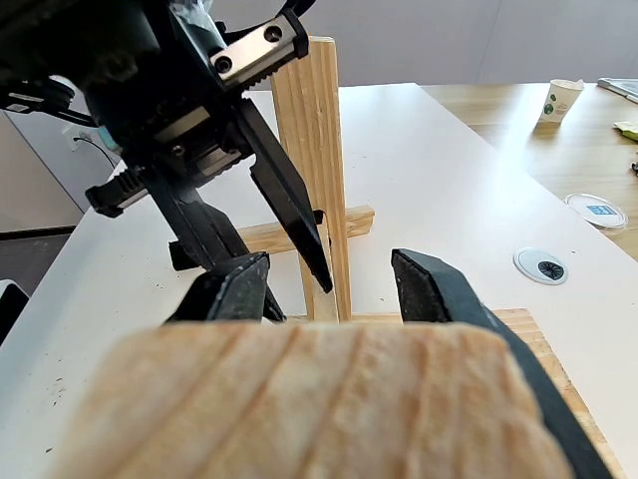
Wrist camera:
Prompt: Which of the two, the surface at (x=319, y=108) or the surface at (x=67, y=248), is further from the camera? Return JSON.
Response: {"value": "surface at (x=67, y=248)"}

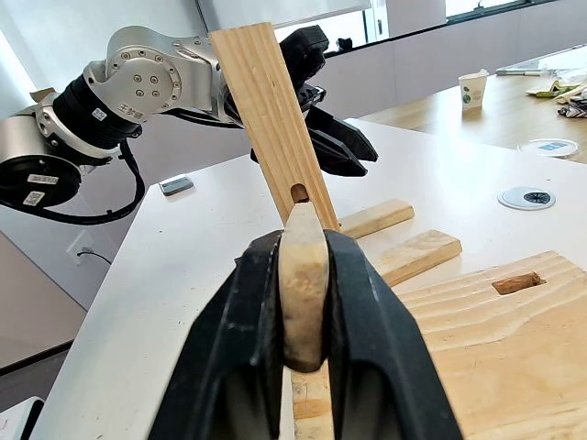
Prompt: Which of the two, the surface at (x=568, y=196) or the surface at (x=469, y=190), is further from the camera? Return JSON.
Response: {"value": "surface at (x=469, y=190)"}

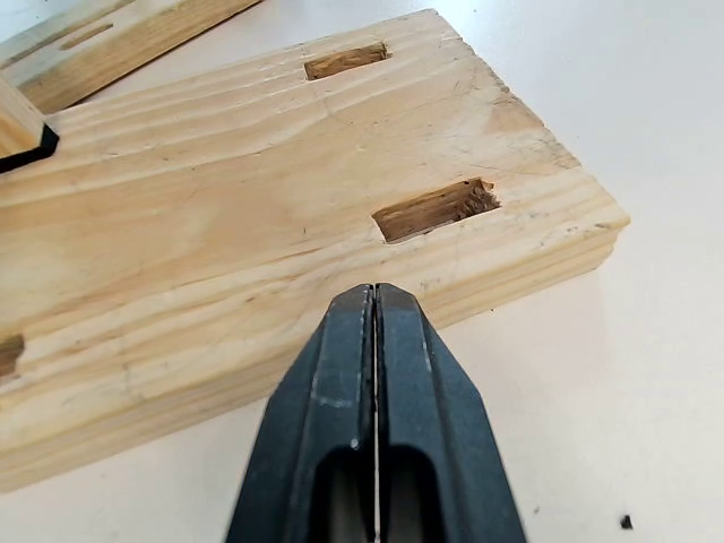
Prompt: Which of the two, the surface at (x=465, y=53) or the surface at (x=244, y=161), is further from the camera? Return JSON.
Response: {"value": "surface at (x=465, y=53)"}

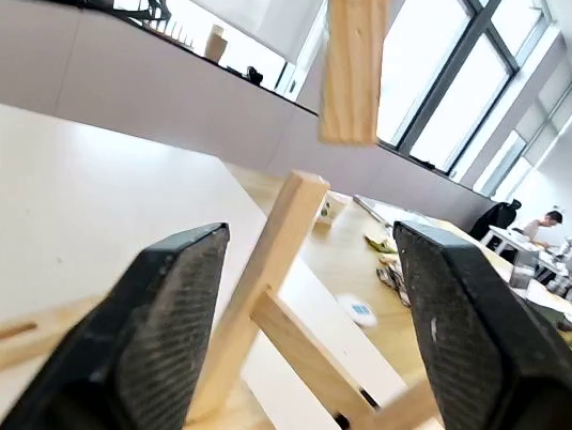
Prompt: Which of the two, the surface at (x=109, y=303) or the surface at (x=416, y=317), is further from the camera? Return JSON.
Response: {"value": "surface at (x=416, y=317)"}

